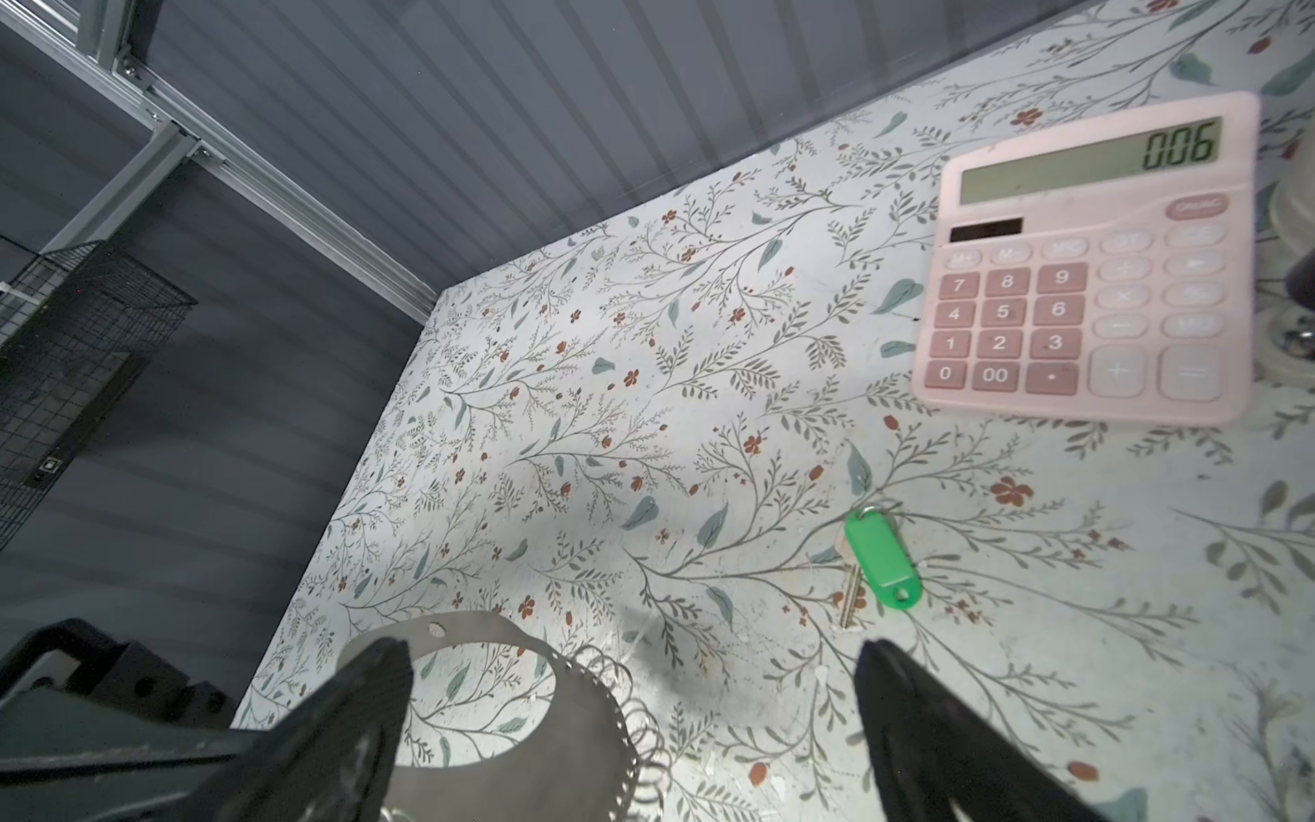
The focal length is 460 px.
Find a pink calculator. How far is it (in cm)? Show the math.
Location: (1088, 284)
Edges: (1081, 418), (1090, 118)
Size in the image = √((1090 − 1081)² + (418 − 118)²) = 300 px
True size ≈ 14.7 cm
Distance = focal length × true size ÷ size in the image = 460 × 14.7 ÷ 300 = 22.5 cm
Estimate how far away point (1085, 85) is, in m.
0.293
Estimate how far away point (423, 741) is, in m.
0.367
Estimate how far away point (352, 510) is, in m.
0.636
